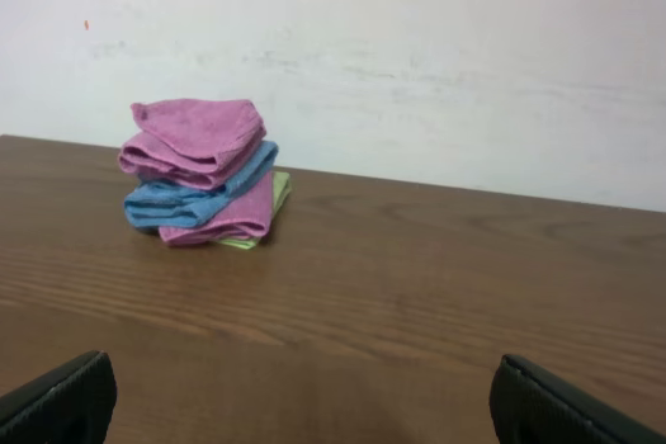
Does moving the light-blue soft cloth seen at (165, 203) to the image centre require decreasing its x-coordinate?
No.
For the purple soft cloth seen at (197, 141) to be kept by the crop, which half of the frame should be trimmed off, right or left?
Right.
